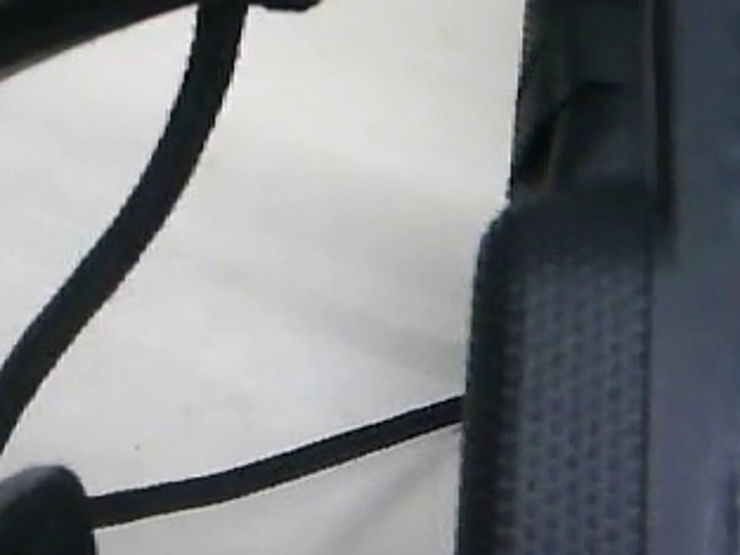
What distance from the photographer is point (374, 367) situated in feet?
1.141

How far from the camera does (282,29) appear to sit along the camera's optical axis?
38.9 centimetres

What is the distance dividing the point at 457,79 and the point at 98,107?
0.117 m

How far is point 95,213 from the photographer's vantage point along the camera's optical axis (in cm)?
37.9

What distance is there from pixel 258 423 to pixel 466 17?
146 mm

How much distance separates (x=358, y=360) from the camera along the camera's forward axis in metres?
0.350

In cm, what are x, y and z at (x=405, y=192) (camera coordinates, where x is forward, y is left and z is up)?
(36.3, -1.1, 2.7)

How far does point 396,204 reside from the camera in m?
0.363

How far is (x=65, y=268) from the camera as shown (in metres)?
0.377

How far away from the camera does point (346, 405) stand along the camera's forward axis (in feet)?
1.136

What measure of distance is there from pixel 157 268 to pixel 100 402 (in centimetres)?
4.4

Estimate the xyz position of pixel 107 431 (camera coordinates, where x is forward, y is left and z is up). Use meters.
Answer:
(0.358, 0.076, -0.045)

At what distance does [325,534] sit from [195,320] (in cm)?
7.8

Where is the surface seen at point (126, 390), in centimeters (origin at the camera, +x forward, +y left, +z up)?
(36.1, 7.2, -3.4)

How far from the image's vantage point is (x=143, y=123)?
38.7 cm

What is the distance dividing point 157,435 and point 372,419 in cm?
6.4

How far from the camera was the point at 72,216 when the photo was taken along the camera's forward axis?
0.381 m
